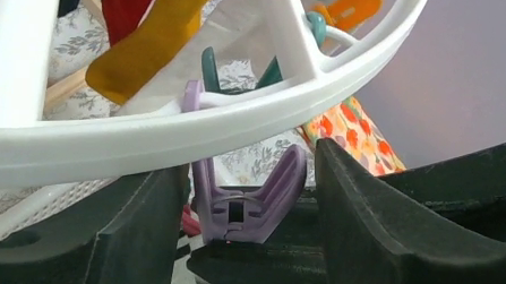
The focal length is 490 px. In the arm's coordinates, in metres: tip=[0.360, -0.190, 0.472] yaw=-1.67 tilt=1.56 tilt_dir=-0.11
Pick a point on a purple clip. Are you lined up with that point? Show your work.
Purple clip: pixel (242, 208)
Where the gripper would land, going straight down: (251, 144)
Error right in the picture: about 0.006 m
Error up in the picture: about -0.013 m
Picture right, in the arm's axes = (cos(yaw), sin(yaw)) = (cos(-1.67), sin(-1.67)) = (-0.099, -0.995)
Picture up, in the arm's axes = (-sin(yaw), cos(yaw)) = (0.995, -0.099)
Move = error right * picture right + error up * picture up = 0.006 * (-0.099, -0.995) + (-0.013) * (0.995, -0.099) = (-0.014, -0.005) m
Goal = tip + move = (0.360, -0.190) + (-0.014, -0.005) = (0.346, -0.195) m
Distance to move = sqrt((-0.014)^2 + (-0.005)^2) = 0.015 m
Lined up (within 0.02 m)? 0.015 < 0.02, so yes
